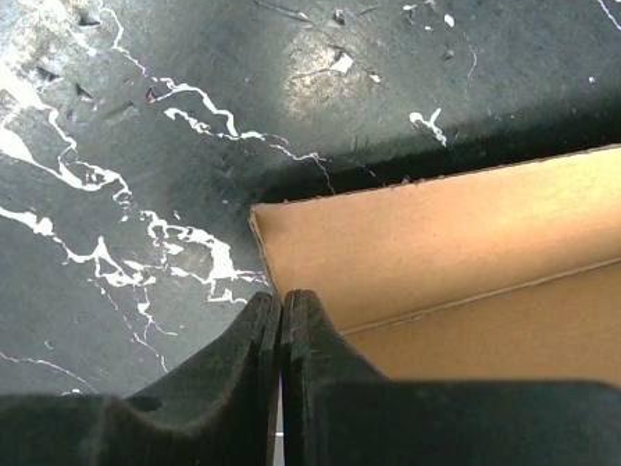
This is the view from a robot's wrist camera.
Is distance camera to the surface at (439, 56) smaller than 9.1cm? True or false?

False

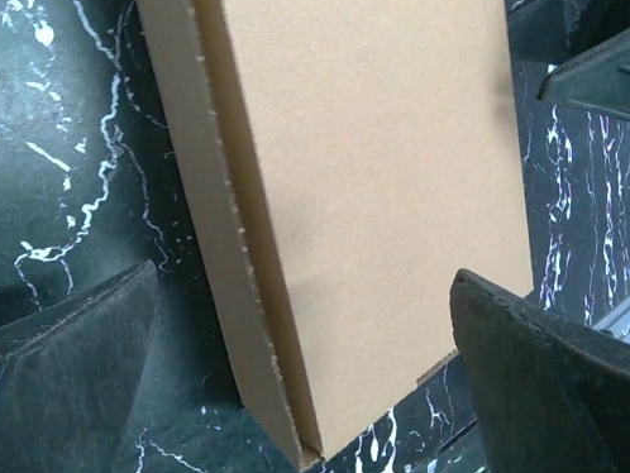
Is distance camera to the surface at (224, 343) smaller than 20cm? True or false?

False

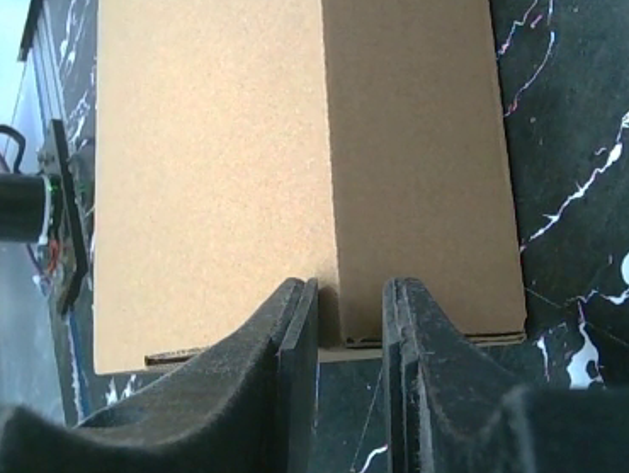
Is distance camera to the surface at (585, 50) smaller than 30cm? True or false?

True

